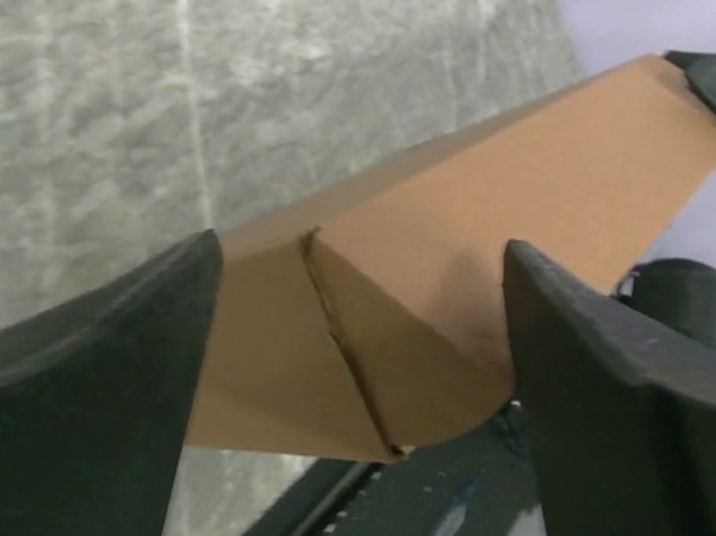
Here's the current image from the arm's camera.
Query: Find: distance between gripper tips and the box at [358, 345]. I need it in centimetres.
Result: Approximately 2.5 centimeters
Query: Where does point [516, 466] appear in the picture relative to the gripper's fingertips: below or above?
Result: Below
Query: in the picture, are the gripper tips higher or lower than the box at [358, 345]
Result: Higher
